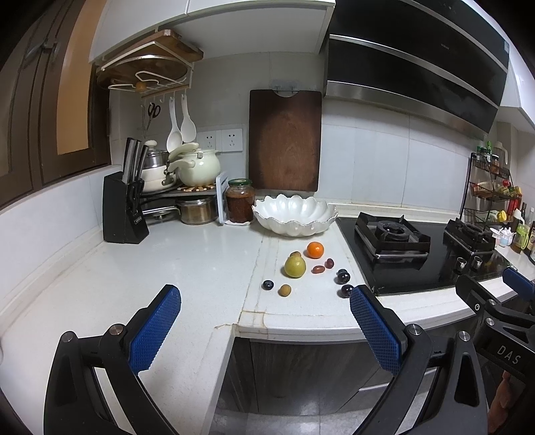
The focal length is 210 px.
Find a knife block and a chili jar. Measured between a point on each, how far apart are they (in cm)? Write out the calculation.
Knife block: at (123, 221), depth ≈ 54.1 cm
Chili jar: at (240, 192), depth ≈ 68.3 cm
Gap across the image ≈ 37.9 cm
Depth gap = 68.3 - 54.1 = 14.2 cm
Total distance = sqrt(gap across the image^2 + depth gap^2) = sqrt(37.9^2 + 14.2^2) = 40.5 cm
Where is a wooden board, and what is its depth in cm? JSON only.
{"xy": [285, 127], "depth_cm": 69.4}
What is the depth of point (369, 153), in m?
0.71
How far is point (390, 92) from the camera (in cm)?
50.0
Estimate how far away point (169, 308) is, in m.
0.09
